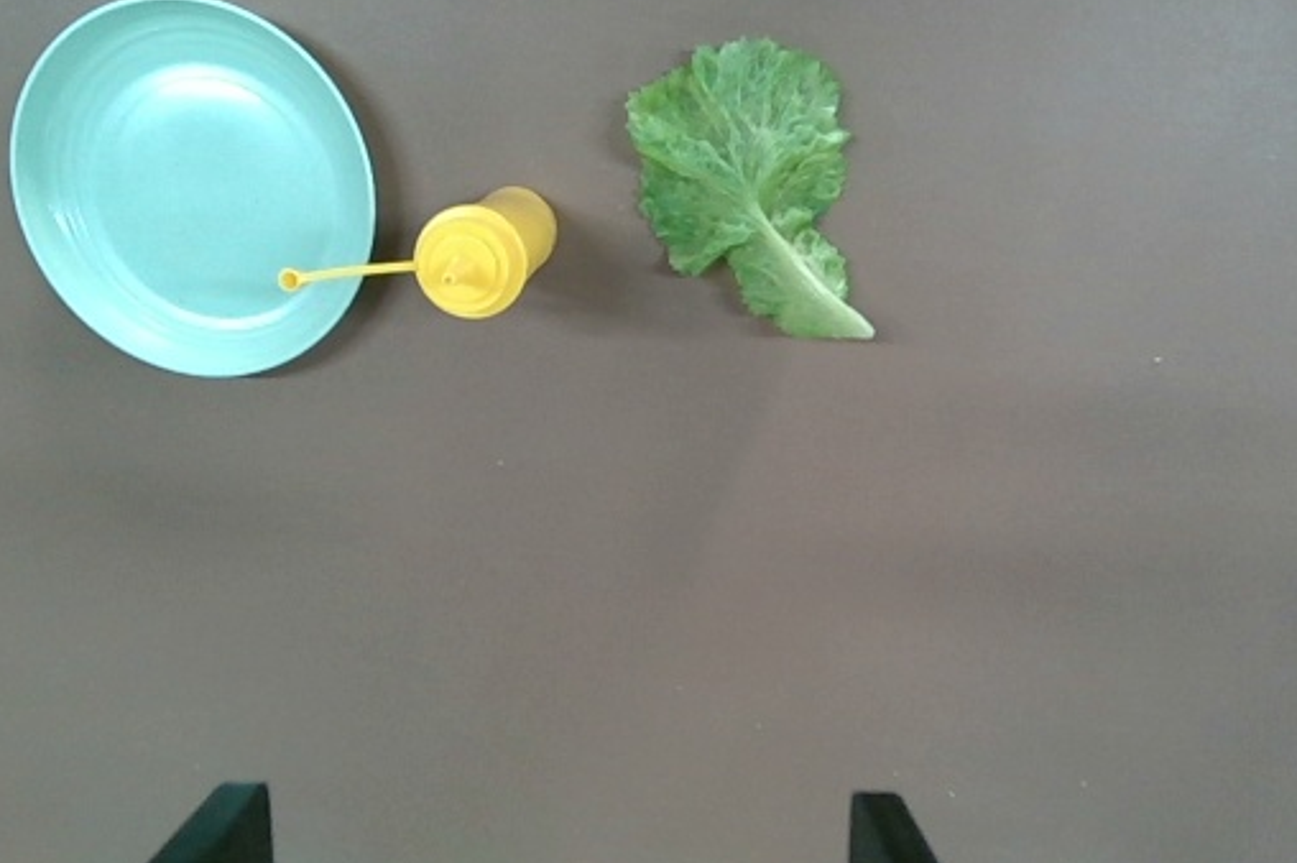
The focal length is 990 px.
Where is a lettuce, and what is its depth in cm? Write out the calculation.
Position in the image: (744, 177)
Edge pixels: (726, 41), (762, 317)
Size in pixels = √((762 − 726)² + (317 − 41)²) = 278 px
Real size ≈ 14.3 cm
Depth = focal length × real size ÷ size in pixels = 990 × 14.3 ÷ 278 = 50.9 cm
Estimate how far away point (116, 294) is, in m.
0.556
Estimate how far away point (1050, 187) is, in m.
0.527
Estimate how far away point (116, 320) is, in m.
0.555
